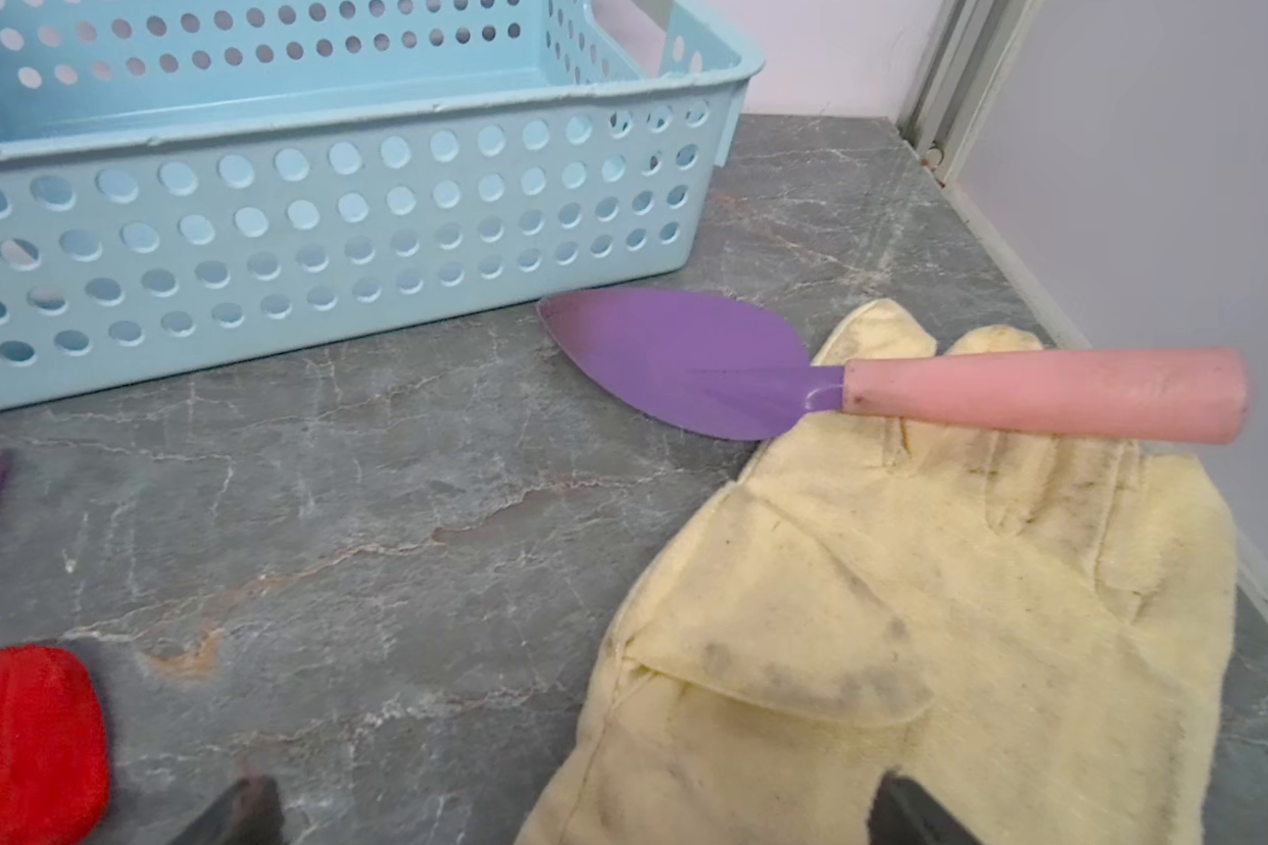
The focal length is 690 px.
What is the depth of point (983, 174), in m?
0.382
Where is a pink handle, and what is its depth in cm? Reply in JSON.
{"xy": [1159, 396], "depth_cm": 18.8}
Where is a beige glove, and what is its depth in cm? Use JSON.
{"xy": [947, 605], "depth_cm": 18.4}
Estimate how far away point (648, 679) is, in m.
0.170
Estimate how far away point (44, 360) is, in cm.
21.1
